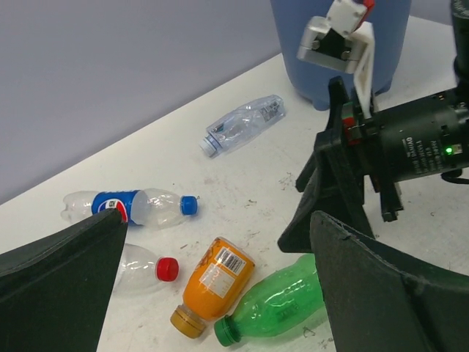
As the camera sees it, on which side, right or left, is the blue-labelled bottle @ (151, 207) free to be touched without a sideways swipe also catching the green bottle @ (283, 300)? Left.
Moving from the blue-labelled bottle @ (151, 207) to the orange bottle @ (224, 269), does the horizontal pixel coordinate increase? Yes.
